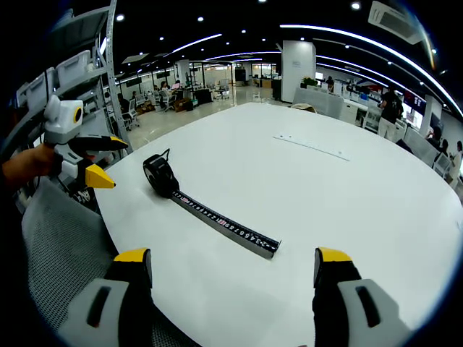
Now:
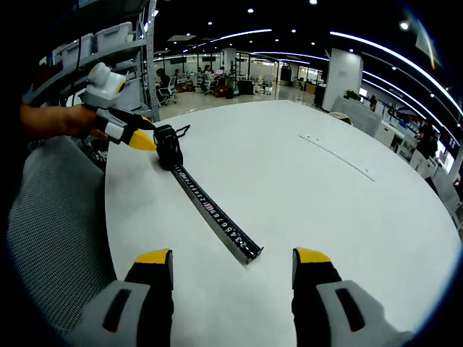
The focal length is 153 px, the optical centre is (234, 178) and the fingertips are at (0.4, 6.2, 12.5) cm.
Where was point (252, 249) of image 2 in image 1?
[272, 245]
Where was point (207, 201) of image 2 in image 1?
[218, 217]
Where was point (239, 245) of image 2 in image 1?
[260, 245]
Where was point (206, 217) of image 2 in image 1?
[223, 232]
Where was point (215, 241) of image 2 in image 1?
[238, 249]
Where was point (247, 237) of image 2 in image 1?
[264, 237]
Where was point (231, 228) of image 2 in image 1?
[248, 234]
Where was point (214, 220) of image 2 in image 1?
[231, 231]
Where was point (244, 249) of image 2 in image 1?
[265, 246]
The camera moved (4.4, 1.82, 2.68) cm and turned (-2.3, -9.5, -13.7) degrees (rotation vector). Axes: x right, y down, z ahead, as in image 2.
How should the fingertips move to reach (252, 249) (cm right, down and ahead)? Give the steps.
In image 1: (272, 245)
Lens distortion: small
Corrected for the turn = (272, 245) rotated by (2.3, 9.5, 13.7) degrees = (282, 251)
Disparity in x = 282 − 252 = 30 px
Pixels from centre = 282 − 234 = 48 px
Depth = (focal length × move right − pixels from centre × move ahead) ÷ disparity = (153 × 4.4 − 48 × 2.68) ÷ 30 = (673.2 − 128.64) ÷ 30 = 544.56 ÷ 30 = 18.2 cm
Right of the camera ≈ 2.3 cm
Down from the camera ≈ 9.2 cm
From the fingertips = (right, down, depth) − fingertips = (2.3, 9.2, 18.2) − (0.4, 6.2, 12.5) = (1.9, 3.0, 5.7) cm
Between the fingers? no
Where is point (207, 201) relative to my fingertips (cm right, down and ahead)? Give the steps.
In image 1: (218, 217)
Lens distortion: small
Corrected for the turn = (218, 217) rotated by (2.3, 9.5, 13.7) degrees = (235, 208)
Disparity in x = 235 − 207 = 28 px
Pixels from centre = 235 − 234 = 1 px
Depth = (focal length × move right − pixels from centre × move ahead) ÷ disparity = (153 × 4.4 − 1 × 2.68) ÷ 28 = (673.2 − 2.68) ÷ 28 = 670.52 ÷ 28 = 23.9 cm
Right of the camera = (x − centre x) × depth ÷ focal length = (207 − 234) × 23.9 ÷ 153 = -4.2 cm
Down from the camera = (y − centre y) × depth ÷ focal length = (201 − 178) × 23.9 ÷ 153 = 3.6 cm
From the fingertips = (right, down, depth) − fingertips = (-4.2, 3.6, 23.9) − (0.4, 6.2, 12.5) = (-4.6, -2.6, 11.4) cm
Between the fingers? no
